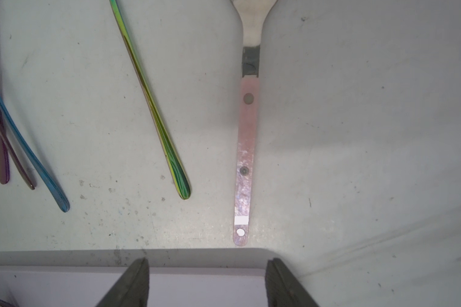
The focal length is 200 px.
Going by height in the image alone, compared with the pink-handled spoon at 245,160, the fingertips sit lower.
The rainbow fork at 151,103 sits 12 centimeters from the gripper's fingertips.
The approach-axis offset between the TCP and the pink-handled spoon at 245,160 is 7 centimeters.
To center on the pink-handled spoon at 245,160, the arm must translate right.
